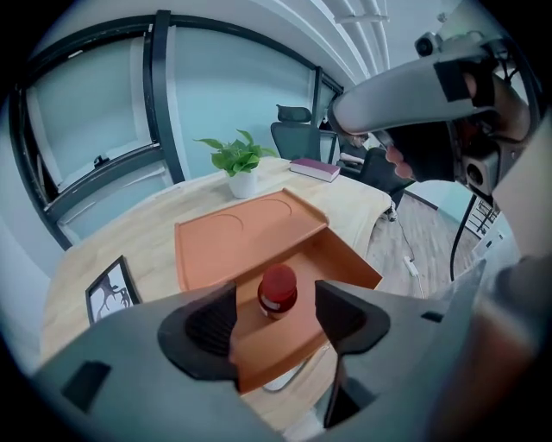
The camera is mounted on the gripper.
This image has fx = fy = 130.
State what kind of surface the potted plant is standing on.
It is standing on a light wooden table.
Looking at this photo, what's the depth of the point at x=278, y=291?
Roughly 99 mm.
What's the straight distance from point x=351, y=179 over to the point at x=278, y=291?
Roughly 679 mm.
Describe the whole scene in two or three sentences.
A gripper's two dark fingers reach toward a small red-topped object in an open orange box on a light wooden table. A leafy green plant in a white pot, a framed picture and a dark red book are also on the table. Behind it are office chairs and large windows, and another gripper or robot arm shows at the upper right.
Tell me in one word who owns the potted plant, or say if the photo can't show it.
Unknown
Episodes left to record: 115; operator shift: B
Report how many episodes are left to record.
There are 115 episodes left to record.
